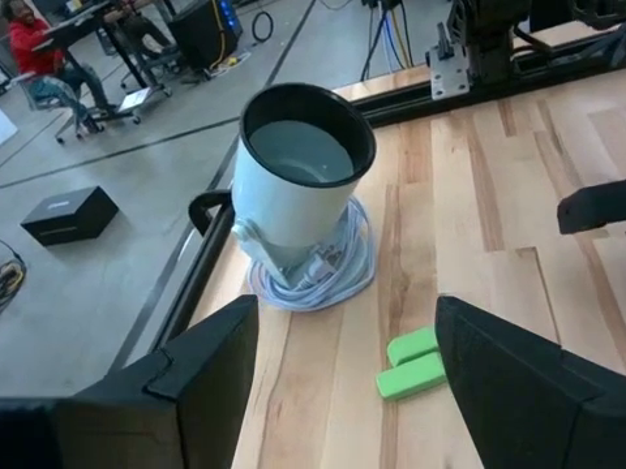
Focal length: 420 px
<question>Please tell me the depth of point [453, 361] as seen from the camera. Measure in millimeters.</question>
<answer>96</answer>
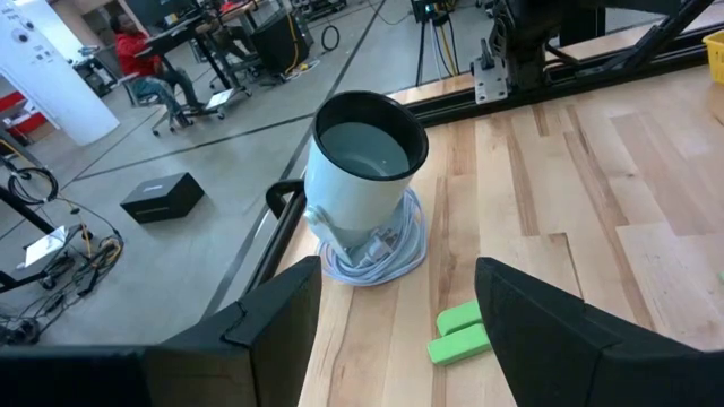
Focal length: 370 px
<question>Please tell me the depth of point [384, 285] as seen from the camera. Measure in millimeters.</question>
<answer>420</answer>
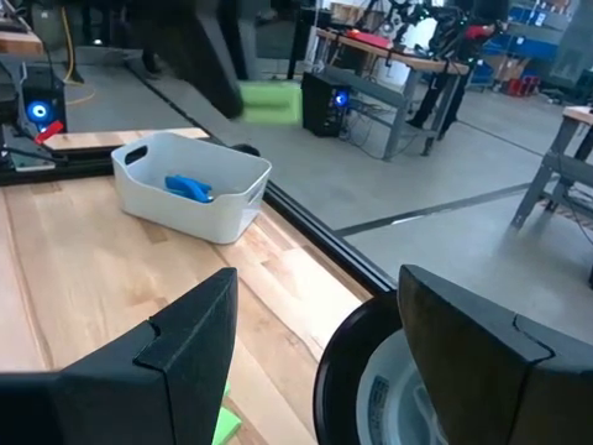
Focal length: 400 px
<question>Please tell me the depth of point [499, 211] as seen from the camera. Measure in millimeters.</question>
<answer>2945</answer>
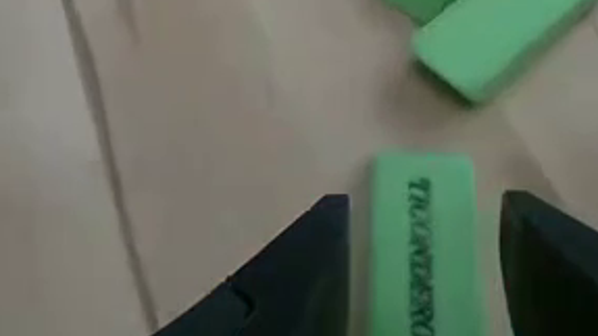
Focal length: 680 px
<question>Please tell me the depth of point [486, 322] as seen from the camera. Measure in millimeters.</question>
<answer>126</answer>
